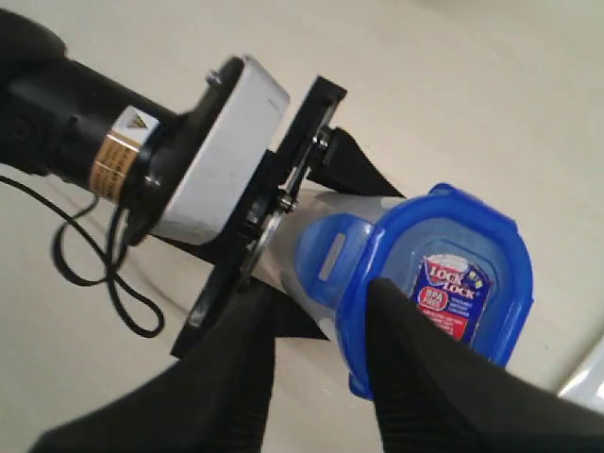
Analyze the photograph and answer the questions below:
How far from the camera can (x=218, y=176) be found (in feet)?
0.54

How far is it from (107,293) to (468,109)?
316 mm

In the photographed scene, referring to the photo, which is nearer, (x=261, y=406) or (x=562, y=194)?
(x=261, y=406)

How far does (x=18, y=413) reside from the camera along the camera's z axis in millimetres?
368

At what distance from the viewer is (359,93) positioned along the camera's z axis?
0.37 meters

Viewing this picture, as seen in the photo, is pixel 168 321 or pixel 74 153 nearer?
pixel 74 153

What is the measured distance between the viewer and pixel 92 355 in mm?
367

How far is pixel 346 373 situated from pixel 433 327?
0.841 ft

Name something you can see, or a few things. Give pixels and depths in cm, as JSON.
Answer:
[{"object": "tray", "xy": [590, 377], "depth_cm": 29.8}, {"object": "blue lid", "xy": [444, 282], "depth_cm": 16.2}]

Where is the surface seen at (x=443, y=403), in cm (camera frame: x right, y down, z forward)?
(1.9, 2.6, 6.2)

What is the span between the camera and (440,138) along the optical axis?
350 millimetres

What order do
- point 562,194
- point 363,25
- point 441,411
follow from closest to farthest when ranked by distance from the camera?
point 441,411 < point 562,194 < point 363,25

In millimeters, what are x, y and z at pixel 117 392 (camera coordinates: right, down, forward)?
(-140, 140, 357)

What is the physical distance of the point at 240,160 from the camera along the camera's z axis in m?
0.17

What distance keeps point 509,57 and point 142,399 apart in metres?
0.37

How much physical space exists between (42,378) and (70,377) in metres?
0.02

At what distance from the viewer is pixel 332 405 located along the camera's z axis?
0.33 metres

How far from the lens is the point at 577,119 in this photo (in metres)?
0.34
